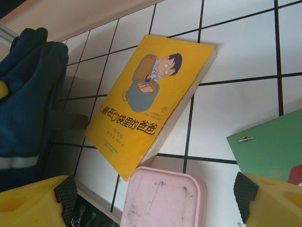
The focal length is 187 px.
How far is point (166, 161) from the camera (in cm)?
24.2
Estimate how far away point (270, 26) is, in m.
0.233
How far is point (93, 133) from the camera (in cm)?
31.6
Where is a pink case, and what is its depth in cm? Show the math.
Pixel: (162, 198)
Endpoints: (126, 196), (206, 196)
Span in pixels = 206 - 126 = 80 px
True span ≈ 9.0 cm
Distance from the camera = focal length · true span / span in pixels = 187 · 9.0 / 80 = 21.0 cm
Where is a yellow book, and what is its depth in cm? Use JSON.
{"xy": [146, 101], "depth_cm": 27.3}
